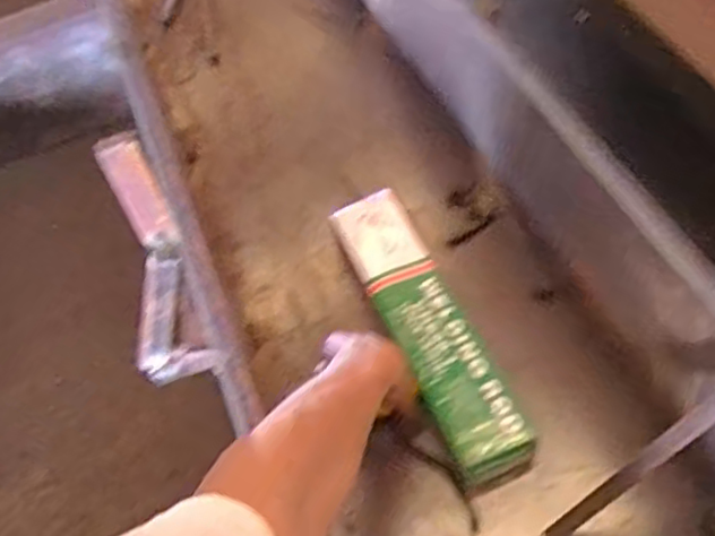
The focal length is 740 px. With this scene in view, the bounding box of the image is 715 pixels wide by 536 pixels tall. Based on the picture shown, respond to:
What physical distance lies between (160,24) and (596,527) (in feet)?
3.473

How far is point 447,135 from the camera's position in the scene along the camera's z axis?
3.552 feet

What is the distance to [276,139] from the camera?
3.649 feet

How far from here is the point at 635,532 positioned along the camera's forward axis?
0.698 metres

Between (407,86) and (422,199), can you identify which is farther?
(407,86)

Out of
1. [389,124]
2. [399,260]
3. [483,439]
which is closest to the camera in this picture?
[483,439]

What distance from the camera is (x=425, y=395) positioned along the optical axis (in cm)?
75.8

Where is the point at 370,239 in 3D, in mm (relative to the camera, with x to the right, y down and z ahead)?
(15, -34, 880)

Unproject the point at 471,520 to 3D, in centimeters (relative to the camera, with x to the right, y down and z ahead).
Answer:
(11.0, 24.4, 71.3)

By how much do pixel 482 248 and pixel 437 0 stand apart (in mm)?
378

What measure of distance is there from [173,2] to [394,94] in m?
0.496

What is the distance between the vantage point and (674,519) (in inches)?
27.93

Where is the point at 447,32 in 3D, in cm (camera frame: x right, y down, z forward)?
(13.0, -34.2, 107.1)

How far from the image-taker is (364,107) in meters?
1.134

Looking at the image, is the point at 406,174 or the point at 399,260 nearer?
the point at 399,260

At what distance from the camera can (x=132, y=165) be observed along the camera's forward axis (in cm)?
85.2

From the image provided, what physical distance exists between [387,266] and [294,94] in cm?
43.3

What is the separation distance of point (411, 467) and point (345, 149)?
1.716 ft

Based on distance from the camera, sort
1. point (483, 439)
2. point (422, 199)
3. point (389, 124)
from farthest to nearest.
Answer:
point (389, 124) > point (422, 199) > point (483, 439)

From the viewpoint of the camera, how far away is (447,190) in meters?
1.016

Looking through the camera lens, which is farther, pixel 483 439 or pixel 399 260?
pixel 399 260

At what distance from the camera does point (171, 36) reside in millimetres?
1264

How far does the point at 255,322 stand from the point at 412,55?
488 mm
